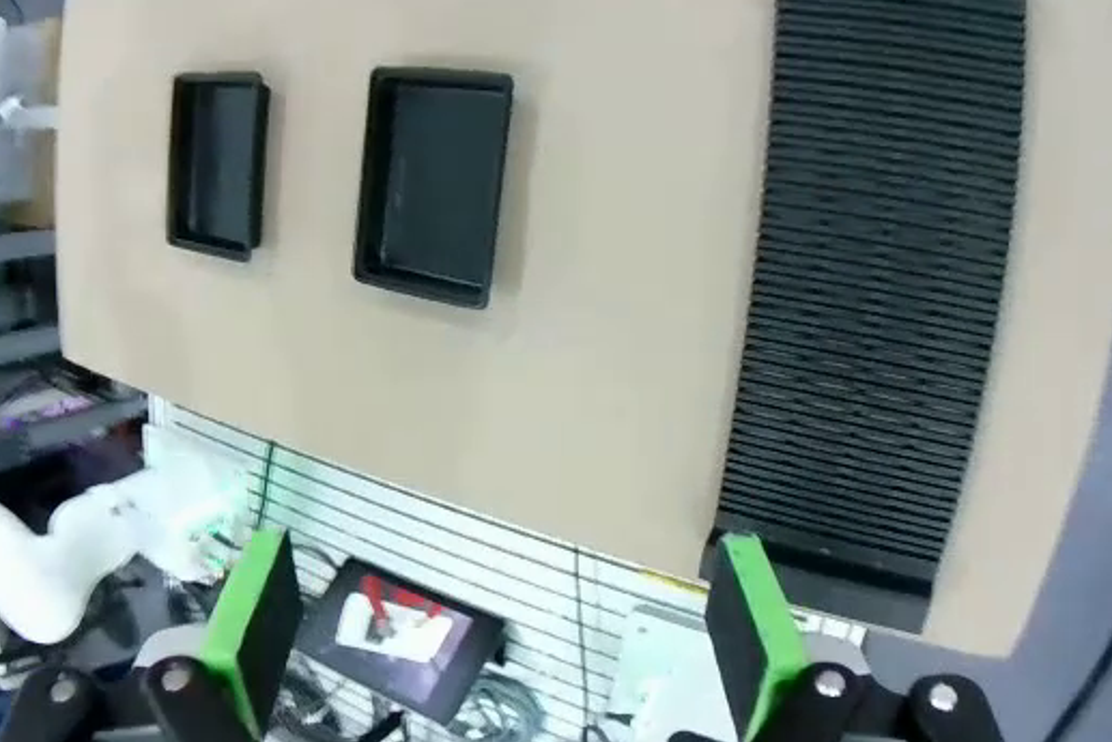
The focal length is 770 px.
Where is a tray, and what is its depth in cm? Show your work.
Pixel: (437, 123)
Edges: (421, 295), (443, 68)
Span in pixels = √((443 - 421)² + (295 - 68)²) = 228 px
Real span ≈ 19.1 cm
Distance from the camera = focal length · real span / span in pixels = 770 · 19.1 / 228 = 64.5 cm
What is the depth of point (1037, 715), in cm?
122.0
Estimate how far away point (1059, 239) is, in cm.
41.8
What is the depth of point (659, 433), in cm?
59.7
